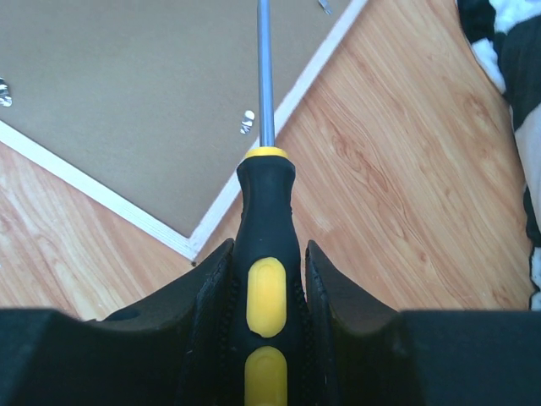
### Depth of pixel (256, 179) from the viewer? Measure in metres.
Its depth is about 0.126 m.

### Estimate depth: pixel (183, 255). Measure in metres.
About 0.331 m from the camera.

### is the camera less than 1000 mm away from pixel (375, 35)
Yes.

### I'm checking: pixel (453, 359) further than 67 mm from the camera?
No.

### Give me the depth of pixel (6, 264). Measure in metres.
Estimated at 0.302 m.

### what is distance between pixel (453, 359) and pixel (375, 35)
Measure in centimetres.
Roughly 46.0 cm.

